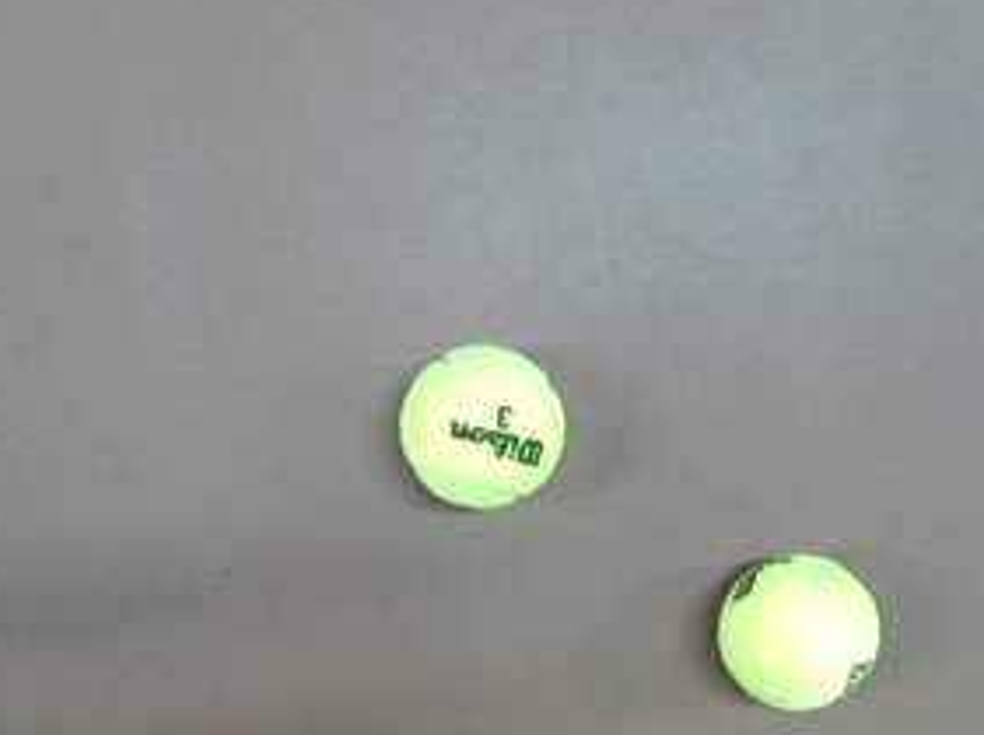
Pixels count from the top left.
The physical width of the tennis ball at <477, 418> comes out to 6 cm.
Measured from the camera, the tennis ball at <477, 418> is 55 cm away.
